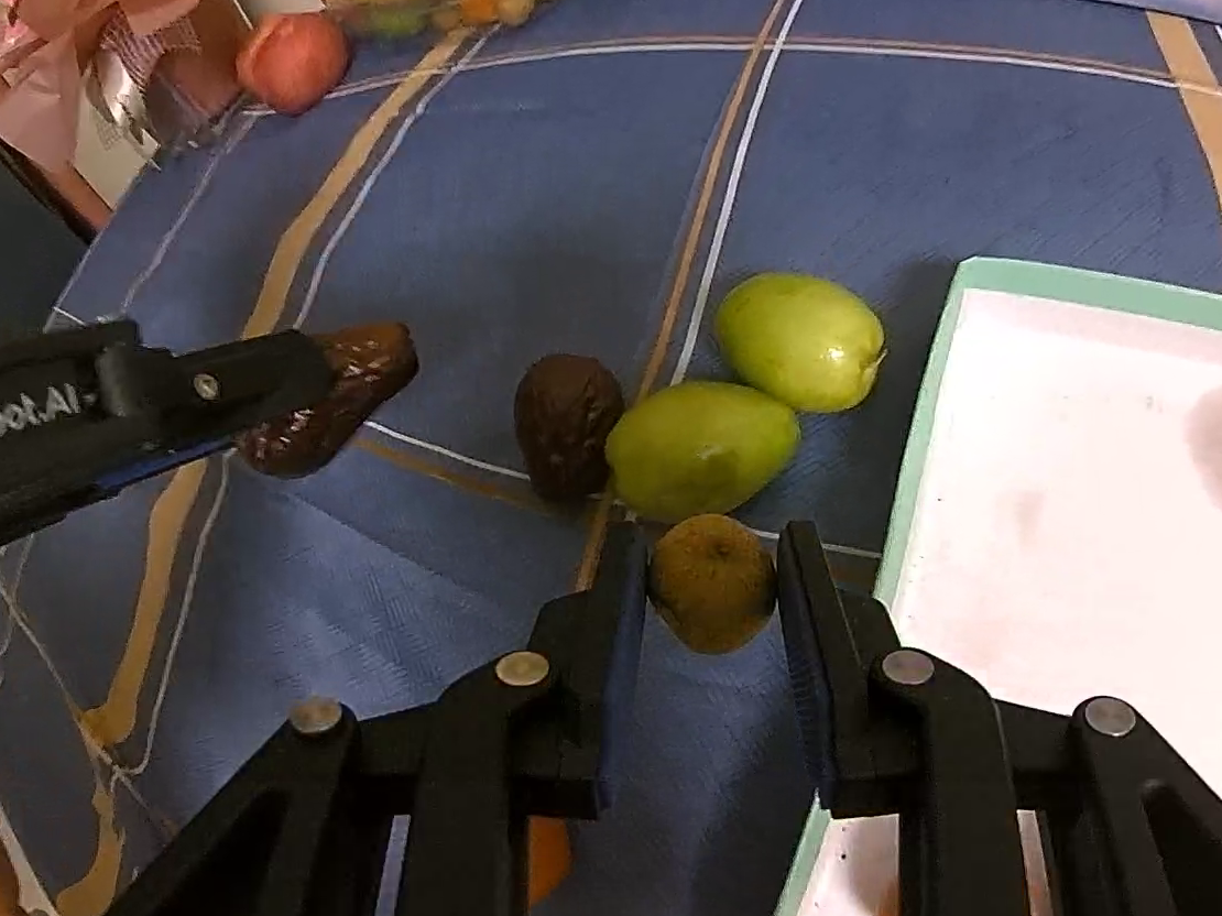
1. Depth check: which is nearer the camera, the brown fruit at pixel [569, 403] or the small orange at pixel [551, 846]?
The small orange.
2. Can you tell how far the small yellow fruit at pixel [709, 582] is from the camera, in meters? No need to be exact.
0.11 meters.
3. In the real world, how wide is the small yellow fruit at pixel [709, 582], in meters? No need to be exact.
0.02 meters.
